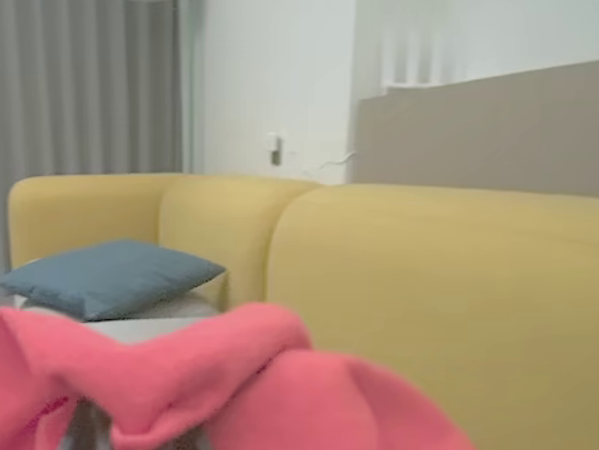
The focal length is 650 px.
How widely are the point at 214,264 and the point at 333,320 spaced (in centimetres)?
61.1

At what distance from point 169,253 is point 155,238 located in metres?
0.975

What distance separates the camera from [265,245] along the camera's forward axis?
1.693 m

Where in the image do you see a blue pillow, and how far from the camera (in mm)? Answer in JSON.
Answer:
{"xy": [111, 274], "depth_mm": 1641}

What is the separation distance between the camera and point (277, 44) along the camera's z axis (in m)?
2.439

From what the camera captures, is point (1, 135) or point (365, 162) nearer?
point (365, 162)

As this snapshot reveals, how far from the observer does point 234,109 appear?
2871 mm

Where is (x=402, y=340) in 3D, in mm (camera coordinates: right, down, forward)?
(164, 188, 1099)

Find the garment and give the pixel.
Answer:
(288, 440)

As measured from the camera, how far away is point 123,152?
363.3 centimetres

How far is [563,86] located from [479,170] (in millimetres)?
241

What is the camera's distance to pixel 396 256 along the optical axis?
3.770 feet

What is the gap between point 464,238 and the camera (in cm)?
101.8

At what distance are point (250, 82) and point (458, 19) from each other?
91.3cm

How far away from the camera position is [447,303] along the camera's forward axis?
3.320 feet

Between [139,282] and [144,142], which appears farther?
[144,142]

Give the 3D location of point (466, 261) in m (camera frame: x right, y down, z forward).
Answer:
(0.228, 0.056, 0.997)

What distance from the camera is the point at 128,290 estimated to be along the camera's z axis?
5.237 feet

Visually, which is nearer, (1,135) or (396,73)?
(396,73)
